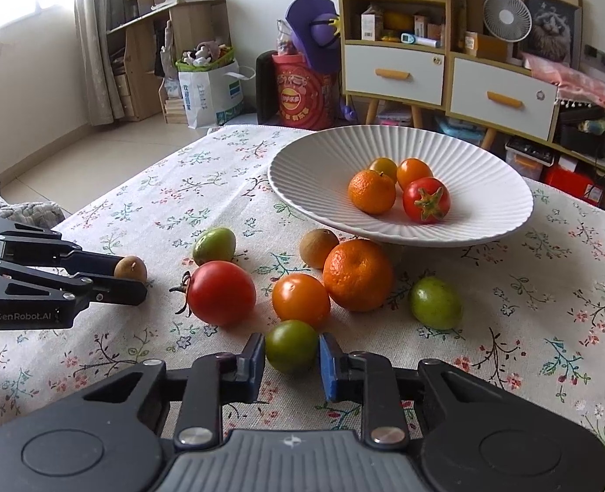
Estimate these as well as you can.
- Determine whether point [485, 171] or point [360, 293] is closer to the camera.
Options: point [360, 293] | point [485, 171]
- point [360, 293]
- which one closer to camera, point [100, 120] or point [360, 273]?
Options: point [100, 120] | point [360, 273]
- point [360, 273]
- How much farther than point [163, 57] is point [57, 139] from the camera?
Options: 0.9 ft | 1.4 ft
- 0.9 ft
- Camera distance of point [177, 30]?
Options: 2.6 ft | 4.2 ft
- 4.2 ft
- How far is point [360, 273] to point [163, 57]?
Options: 8.0 ft | 11.4 ft | 5.6 ft | 16.1 ft
- 5.6 ft
